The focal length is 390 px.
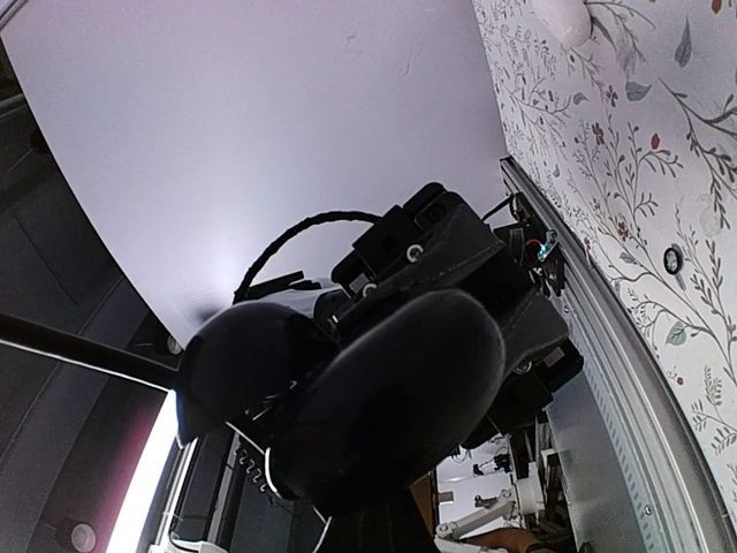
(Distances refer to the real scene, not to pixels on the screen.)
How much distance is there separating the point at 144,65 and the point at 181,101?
4.42 inches

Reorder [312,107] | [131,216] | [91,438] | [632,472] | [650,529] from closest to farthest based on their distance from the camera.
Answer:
[650,529], [632,472], [312,107], [131,216], [91,438]

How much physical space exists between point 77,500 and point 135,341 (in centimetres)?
131.4

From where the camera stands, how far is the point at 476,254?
11.4cm

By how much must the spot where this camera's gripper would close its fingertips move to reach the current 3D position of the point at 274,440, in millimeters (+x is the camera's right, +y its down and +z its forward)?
(-15, -29, -44)

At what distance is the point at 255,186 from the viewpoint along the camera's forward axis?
0.748 meters

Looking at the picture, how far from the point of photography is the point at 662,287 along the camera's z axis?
21.3cm

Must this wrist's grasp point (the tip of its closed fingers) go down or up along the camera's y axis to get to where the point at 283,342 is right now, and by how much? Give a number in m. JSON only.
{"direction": "up", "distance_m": 0.041}

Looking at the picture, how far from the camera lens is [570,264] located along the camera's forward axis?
1.385 ft

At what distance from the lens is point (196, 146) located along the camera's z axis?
0.697 m

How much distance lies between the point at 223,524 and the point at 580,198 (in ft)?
10.090

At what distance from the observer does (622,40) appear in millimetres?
171

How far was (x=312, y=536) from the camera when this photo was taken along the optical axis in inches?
130.72

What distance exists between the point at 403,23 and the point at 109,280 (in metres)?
3.107

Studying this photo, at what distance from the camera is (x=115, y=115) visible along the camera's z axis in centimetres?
65.0

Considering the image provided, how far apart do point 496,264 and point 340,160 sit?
2.038ft

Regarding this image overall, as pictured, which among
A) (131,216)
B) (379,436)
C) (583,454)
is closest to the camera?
(379,436)

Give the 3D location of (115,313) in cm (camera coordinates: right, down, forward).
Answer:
(-193.9, 30.6, 255.6)

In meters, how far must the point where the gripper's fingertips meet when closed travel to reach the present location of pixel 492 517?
1.080

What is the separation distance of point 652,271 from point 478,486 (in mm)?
3690

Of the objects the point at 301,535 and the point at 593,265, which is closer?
the point at 593,265

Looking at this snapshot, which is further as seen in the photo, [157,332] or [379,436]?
[157,332]

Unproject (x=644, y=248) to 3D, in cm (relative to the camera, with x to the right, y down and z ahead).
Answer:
(19.2, -1.8, 23.0)

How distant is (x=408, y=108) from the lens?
0.653 m

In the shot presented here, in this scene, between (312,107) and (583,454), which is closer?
(583,454)

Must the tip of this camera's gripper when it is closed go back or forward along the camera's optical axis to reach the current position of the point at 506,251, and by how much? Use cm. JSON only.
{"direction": "forward", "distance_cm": 4.3}

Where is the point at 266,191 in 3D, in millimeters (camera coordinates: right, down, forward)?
(-207, -163, 755)
